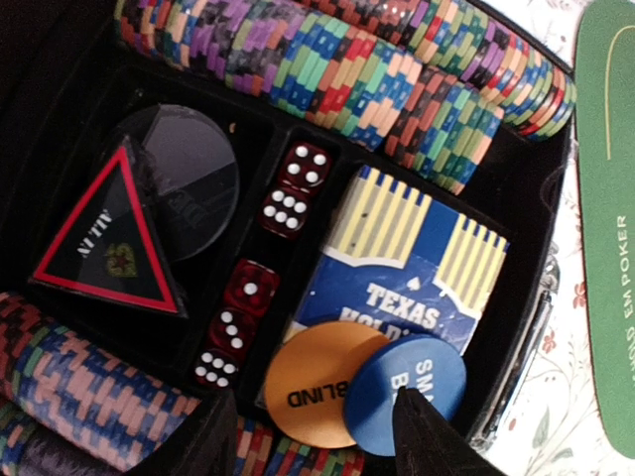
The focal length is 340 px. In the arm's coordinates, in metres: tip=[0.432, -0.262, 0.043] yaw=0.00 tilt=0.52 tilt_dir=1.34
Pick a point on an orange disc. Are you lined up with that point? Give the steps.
Orange disc: at (312, 371)
Where the gripper would land: (312, 393)
Error right in the image: about 0.000 m
Error up in the image: about 0.008 m
Image right, in the arm's axes = (cos(yaw), sin(yaw)) = (cos(0.00), sin(0.00)) = (1.000, 0.000)
Image up, in the arm's axes = (-sin(yaw), cos(yaw)) = (0.000, 1.000)
Move = error right * image right + error up * image up = 0.000 * (1.000, 0.000) + 0.008 * (0.000, 1.000) = (0.000, 0.008) m
Target = tip + move = (0.432, -0.262) + (0.000, 0.008) = (0.432, -0.254) m
Distance to move = sqrt(0.000^2 + 0.008^2) = 0.008 m
Lined up (within 0.02 m)? 0.008 < 0.02, so yes
